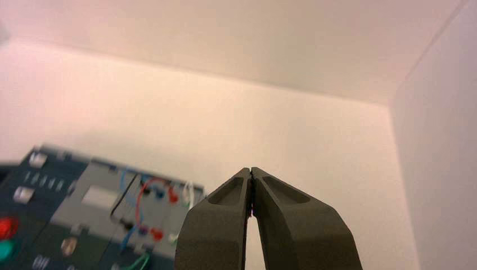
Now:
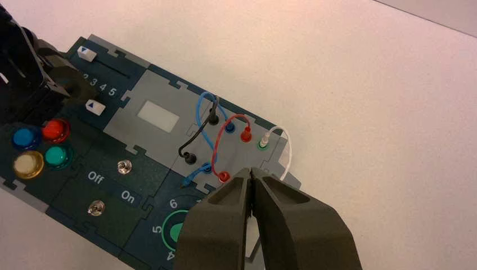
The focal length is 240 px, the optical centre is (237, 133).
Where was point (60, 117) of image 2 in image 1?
[9, 216]
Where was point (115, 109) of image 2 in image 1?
[61, 199]
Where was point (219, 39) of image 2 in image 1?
[154, 129]
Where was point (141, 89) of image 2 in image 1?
[85, 177]
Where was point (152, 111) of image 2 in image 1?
[95, 193]
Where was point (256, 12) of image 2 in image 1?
[182, 105]
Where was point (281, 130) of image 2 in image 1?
[201, 186]
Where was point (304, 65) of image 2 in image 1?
[224, 136]
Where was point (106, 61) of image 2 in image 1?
[55, 161]
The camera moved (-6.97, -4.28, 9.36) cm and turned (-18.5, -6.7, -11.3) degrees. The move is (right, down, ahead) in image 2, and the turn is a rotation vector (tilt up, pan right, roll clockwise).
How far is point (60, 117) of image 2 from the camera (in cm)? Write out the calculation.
In image 1: (9, 216)
Lens distortion: small
Without the rotation = (9, 216) rotated by (18.5, 6.7, 11.3) degrees = (59, 94)
Parallax in y = 94 − 117 = -23 px
Pixels from centre = 94 − 133 = -39 px
Depth = (focal length × move down − pixels from centre × move ahead) / parallax = (240 × (-4.28) − (-39) × 9.36) / (-23) = (-1027.2 − (-365.04)) / (-23) = -662.16 / (-23) = 28.8 cm
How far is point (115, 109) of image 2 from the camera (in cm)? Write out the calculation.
In image 1: (61, 199)
Lens distortion: small
Without the rotation = (61, 199) rotated by (18.5, 6.7, 11.3) degrees = (101, 89)
Parallax in y = 89 − 109 = -20 px
Pixels from centre = 89 − 133 = -44 px
Depth = (focal length × move down − pixels from centre × move ahead) / parallax = (240 × (-4.28) − (-44) × 9.36) / (-20) = (-1027.2 − (-411.84)) / (-20) = -615.36 / (-20) = 30.8 cm
